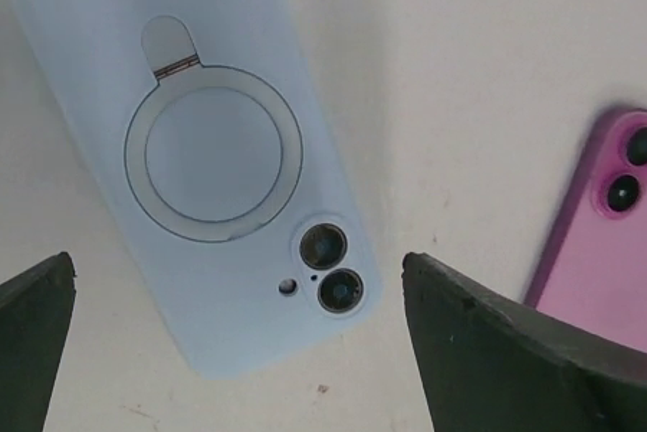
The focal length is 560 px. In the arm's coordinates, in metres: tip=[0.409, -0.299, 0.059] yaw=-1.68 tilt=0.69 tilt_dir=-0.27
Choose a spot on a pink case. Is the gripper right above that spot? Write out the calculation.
Pink case: pixel (617, 275)
Where the gripper would land: (221, 227)
Error right in the picture ≈ 0.159 m
Error up in the picture ≈ -0.028 m
Picture right, in the arm's axes = (cos(yaw), sin(yaw)) = (cos(-1.68), sin(-1.68)) = (-0.109, -0.994)
Picture up, in the arm's axes = (-sin(yaw), cos(yaw)) = (0.994, -0.109)
Move = error right · picture right + error up · picture up = 0.159 · (-0.109, -0.994) + (-0.028) · (0.994, -0.109) = (-0.045, -0.155) m
Target = tip + move = (0.409, -0.299) + (-0.045, -0.155) = (0.364, -0.454) m
Length of the move = √((-0.045)² + (-0.155)²) = 0.161 m
Lined up (within 0.02 m)? 0.161 ≥ 0.02, so no
